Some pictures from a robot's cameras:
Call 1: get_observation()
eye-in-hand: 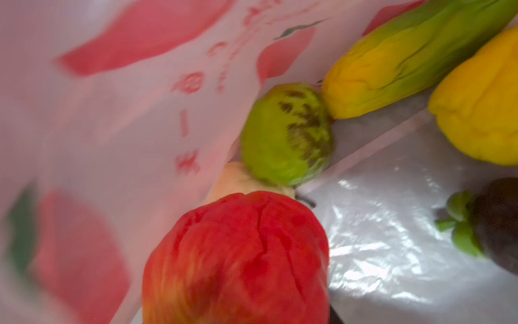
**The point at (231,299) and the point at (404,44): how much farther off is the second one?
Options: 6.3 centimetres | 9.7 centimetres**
9.7 centimetres

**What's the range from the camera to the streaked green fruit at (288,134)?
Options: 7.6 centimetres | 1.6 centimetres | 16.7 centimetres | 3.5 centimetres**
16.7 centimetres

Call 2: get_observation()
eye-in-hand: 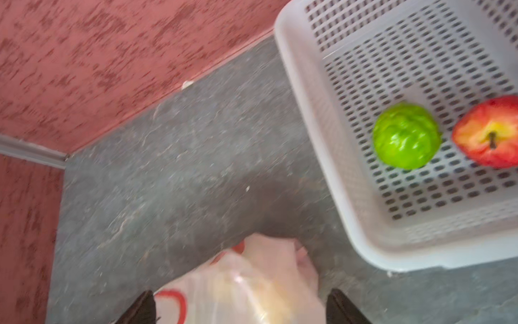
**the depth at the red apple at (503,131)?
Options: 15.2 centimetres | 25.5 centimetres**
25.5 centimetres

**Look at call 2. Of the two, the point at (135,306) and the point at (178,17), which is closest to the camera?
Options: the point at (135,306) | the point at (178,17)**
the point at (135,306)

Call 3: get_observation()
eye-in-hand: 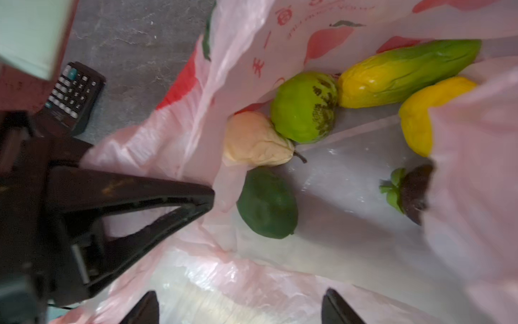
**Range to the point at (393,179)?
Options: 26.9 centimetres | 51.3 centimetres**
26.9 centimetres

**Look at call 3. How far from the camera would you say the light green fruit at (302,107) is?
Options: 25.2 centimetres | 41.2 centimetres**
25.2 centimetres

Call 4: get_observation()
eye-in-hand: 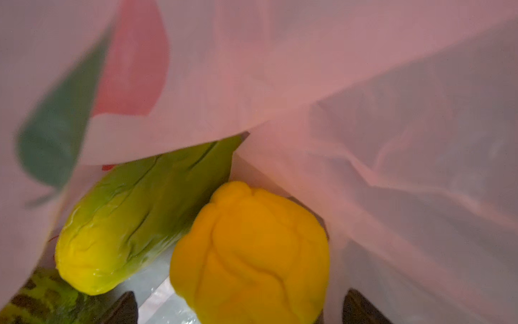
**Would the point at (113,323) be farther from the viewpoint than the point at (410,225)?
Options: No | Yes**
No

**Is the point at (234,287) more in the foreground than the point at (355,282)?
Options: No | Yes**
Yes

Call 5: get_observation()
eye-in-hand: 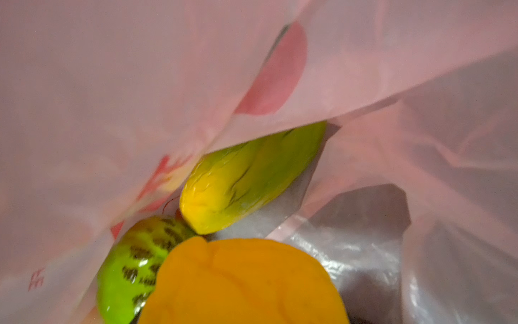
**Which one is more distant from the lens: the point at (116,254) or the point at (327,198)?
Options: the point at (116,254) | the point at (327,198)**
the point at (327,198)

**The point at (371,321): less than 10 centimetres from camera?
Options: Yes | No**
Yes

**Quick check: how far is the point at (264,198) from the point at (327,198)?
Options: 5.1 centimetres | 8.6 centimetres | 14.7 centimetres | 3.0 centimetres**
5.1 centimetres

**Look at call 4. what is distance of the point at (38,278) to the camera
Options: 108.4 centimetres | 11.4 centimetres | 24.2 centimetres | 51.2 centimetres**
11.4 centimetres

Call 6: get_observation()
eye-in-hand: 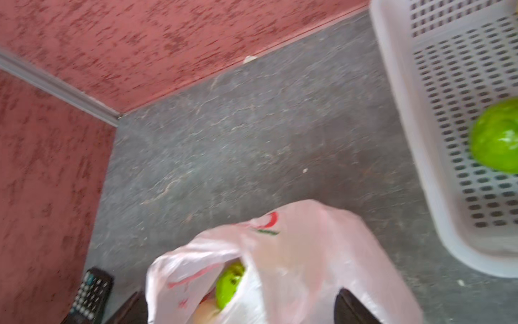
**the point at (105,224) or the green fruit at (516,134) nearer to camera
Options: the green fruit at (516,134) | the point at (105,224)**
the green fruit at (516,134)

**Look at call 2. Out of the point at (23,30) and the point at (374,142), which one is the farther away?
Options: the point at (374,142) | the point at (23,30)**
the point at (23,30)

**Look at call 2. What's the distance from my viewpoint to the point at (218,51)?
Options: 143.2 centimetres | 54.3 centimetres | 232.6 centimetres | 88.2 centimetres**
54.3 centimetres

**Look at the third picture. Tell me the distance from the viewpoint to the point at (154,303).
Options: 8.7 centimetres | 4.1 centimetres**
8.7 centimetres

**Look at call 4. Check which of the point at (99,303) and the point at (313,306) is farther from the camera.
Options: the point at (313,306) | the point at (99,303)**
the point at (99,303)

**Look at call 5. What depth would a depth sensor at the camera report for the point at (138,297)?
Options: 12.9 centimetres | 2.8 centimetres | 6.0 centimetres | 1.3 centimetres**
12.9 centimetres

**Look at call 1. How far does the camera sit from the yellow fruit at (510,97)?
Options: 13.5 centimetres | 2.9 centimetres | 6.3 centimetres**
13.5 centimetres

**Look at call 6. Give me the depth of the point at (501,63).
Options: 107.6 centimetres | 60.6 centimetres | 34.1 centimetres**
34.1 centimetres

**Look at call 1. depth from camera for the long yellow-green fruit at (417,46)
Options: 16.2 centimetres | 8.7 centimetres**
16.2 centimetres

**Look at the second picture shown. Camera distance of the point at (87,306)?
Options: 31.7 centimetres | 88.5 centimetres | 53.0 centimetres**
53.0 centimetres

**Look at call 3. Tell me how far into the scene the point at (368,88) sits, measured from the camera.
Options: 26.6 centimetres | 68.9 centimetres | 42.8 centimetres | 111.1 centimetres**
26.6 centimetres

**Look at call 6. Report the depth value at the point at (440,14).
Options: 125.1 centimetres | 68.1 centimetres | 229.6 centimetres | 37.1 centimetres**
37.1 centimetres

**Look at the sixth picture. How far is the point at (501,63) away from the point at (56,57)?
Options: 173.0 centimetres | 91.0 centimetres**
91.0 centimetres

